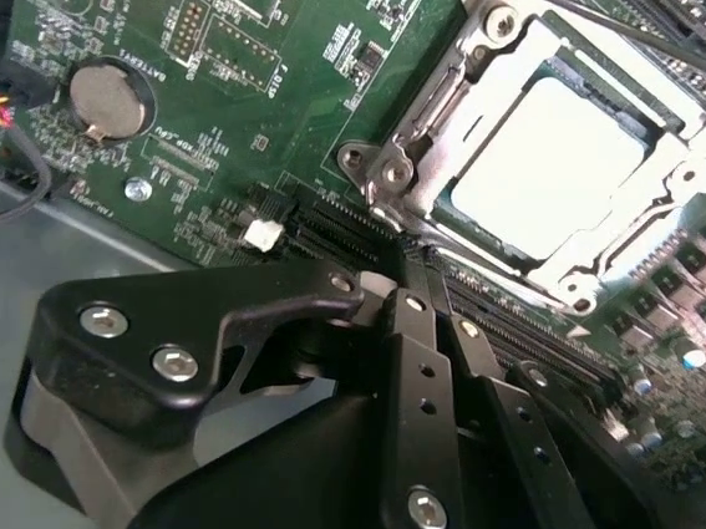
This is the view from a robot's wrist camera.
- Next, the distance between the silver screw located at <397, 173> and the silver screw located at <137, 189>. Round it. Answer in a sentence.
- A string stretched from the silver screw located at <397, 173> to the silver screw located at <137, 189> would measure 8cm.
